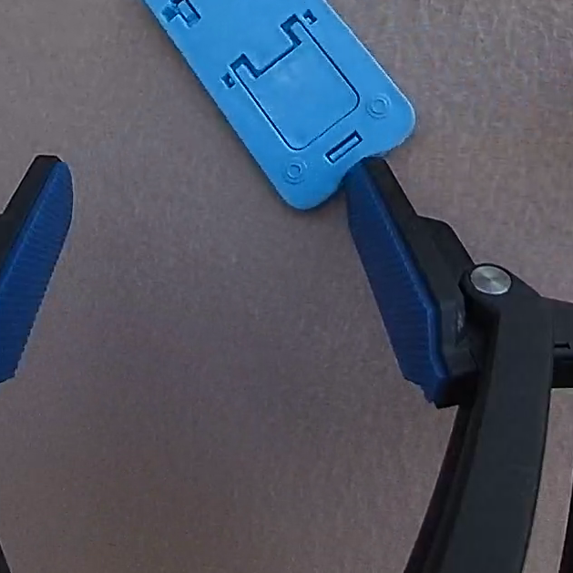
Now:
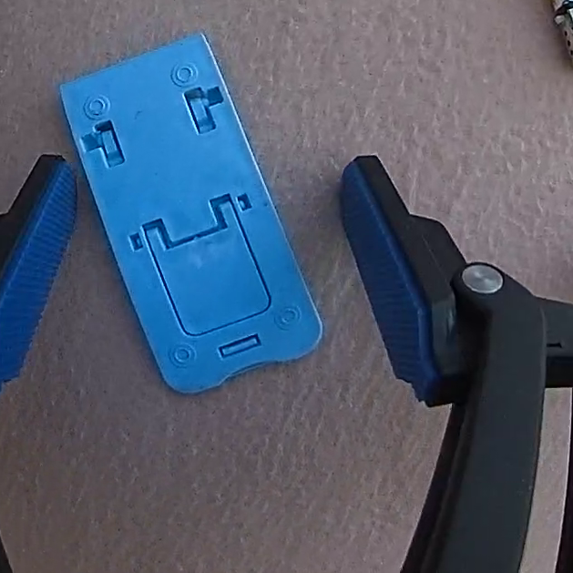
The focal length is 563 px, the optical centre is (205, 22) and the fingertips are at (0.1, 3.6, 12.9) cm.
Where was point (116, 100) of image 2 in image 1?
out of view
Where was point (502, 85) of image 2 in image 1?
out of view
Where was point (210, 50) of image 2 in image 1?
out of view
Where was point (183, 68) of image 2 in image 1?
out of view
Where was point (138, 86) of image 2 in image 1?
out of view
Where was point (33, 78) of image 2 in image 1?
out of view
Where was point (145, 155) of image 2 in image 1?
[216, 7]
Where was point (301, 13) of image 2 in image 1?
out of view
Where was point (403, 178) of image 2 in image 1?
out of view
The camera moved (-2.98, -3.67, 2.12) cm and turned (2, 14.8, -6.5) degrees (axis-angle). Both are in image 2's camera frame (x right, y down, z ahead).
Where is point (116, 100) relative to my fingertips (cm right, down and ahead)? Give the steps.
Same point in image 1: out of view, so can't triangulate
Depth by eye ≈ 12.9 cm
Right of the camera = (x - centre x) · depth / focal length = (116 - 205) · 12.9 / 563 = -2.0 cm
Down from the camera = (y - centre y) · depth / focal length = (100 - 22) · 12.9 / 563 = 1.8 cm
From the fingertips = (right, down, depth) - fingertips = (-2.0, 1.8, 12.9) - (0.1, 3.6, 12.9) = (-2.1, -1.8, 0.0) cm
Between the fingers? maybe
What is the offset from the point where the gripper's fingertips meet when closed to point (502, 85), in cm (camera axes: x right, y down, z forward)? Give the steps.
Same point in image 1: out of view, so can't triangulate
Depth by eye ≈ 12.9 cm
Right of the camera ≈ 7.6 cm
Down from the camera ≈ 1.6 cm
From the fingertips = (right, down, depth) - fingertips = (7.6, 1.6, 12.9) - (0.1, 3.6, 12.9) = (7.5, -2.0, 0.0) cm
Between the fingers? no
